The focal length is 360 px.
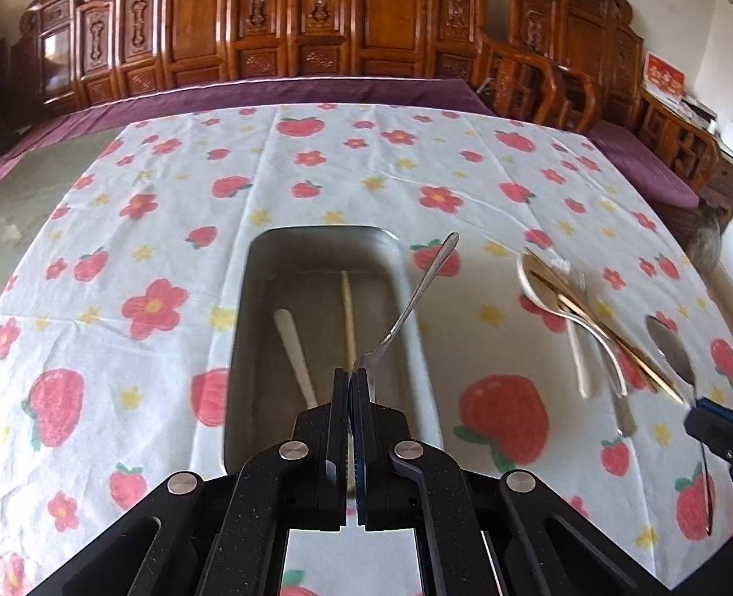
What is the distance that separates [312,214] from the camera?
0.38 m

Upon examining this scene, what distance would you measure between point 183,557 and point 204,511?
0.57 inches

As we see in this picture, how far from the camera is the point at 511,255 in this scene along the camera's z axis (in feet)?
1.20

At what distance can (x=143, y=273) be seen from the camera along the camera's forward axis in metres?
0.31

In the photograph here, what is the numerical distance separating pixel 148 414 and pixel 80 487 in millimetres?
90

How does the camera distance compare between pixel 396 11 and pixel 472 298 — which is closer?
pixel 472 298

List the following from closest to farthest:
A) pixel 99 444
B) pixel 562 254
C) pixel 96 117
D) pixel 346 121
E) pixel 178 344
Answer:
1. pixel 99 444
2. pixel 178 344
3. pixel 562 254
4. pixel 346 121
5. pixel 96 117

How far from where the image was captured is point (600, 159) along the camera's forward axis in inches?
22.99

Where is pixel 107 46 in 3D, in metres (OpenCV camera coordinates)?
(-1.000, -0.984, 0.854)

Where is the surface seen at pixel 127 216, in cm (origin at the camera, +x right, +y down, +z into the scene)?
(-29.9, -10.2, 36.7)

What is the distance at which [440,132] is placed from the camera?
550mm

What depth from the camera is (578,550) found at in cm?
4.8

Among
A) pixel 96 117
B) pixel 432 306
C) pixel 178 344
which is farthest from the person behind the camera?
pixel 96 117

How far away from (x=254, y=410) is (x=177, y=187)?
12.97 inches

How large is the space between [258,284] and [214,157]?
284mm

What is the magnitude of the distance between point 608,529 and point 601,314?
219 mm

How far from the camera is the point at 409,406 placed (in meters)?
0.25

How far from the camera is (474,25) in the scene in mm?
963

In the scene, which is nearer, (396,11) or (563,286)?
(563,286)

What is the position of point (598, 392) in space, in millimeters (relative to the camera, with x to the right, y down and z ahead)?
(209, 86, 264)

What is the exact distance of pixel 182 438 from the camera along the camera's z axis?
219 millimetres

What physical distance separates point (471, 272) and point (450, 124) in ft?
1.22
